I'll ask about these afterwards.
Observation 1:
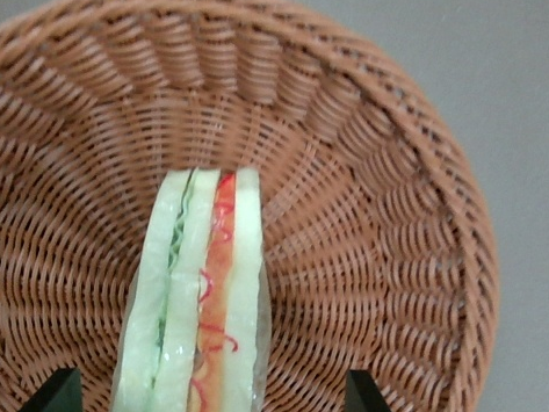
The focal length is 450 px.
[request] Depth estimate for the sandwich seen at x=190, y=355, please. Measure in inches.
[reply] approx. 6.2in
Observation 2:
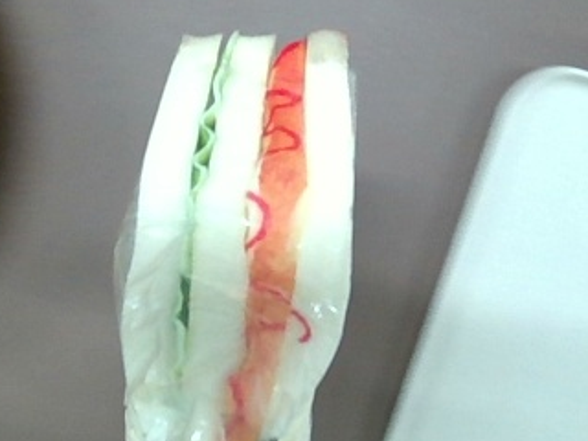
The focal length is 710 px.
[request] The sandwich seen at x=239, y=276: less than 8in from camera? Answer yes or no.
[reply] yes
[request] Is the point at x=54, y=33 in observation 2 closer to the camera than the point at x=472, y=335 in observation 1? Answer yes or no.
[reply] no
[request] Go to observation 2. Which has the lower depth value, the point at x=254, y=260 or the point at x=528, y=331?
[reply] the point at x=254, y=260
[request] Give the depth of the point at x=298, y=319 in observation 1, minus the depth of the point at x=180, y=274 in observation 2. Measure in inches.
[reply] 3.5in
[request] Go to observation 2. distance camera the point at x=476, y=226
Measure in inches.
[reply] approx. 15.6in
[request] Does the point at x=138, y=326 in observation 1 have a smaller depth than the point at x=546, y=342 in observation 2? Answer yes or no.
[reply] yes
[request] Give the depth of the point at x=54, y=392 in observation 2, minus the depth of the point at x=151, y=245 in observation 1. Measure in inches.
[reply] 8.9in
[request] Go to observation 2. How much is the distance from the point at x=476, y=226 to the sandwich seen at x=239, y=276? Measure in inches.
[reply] approx. 10.5in
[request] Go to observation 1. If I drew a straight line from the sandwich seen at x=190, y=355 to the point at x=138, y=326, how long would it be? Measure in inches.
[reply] approx. 0.9in
